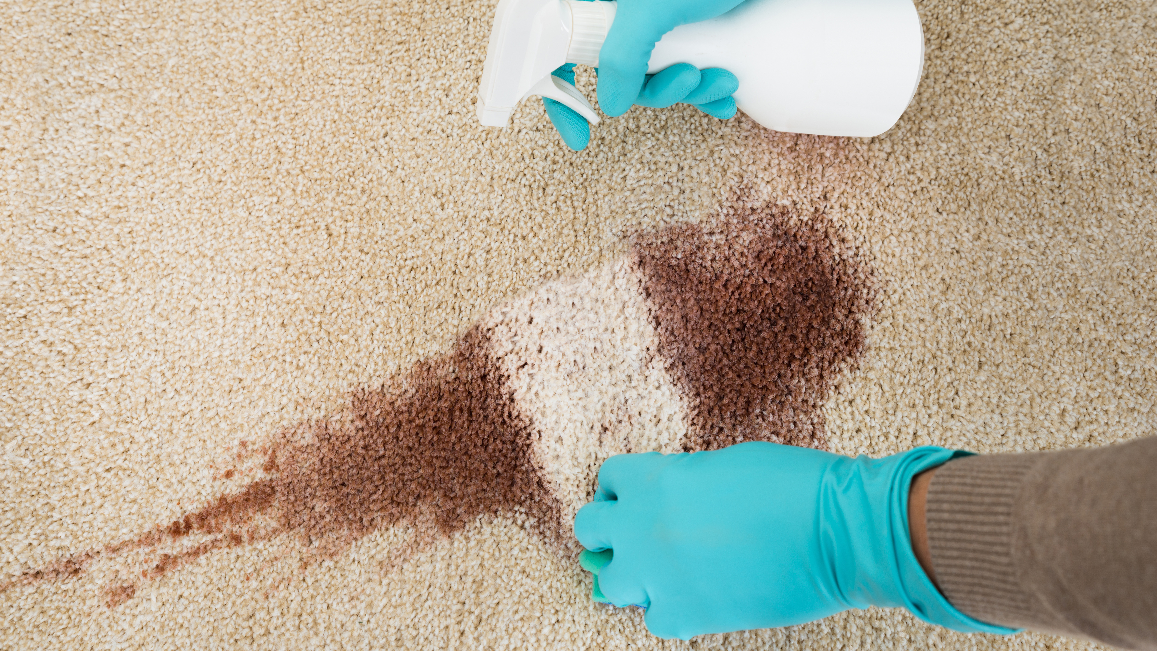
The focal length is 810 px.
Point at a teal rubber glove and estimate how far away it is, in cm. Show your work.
Location: (759, 536)
Edges: (575, 533), (1013, 630)
Apparent span = √((1013 - 575)² + (630 - 533)²) = 449 px
Actual span ≈ 22.5 cm
Distance from the camera = focal length · actual span / apparent span = 810 · 22.5 / 449 = 40.6 cm
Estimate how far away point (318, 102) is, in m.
0.52
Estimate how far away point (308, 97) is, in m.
0.52
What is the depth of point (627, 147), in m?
0.51
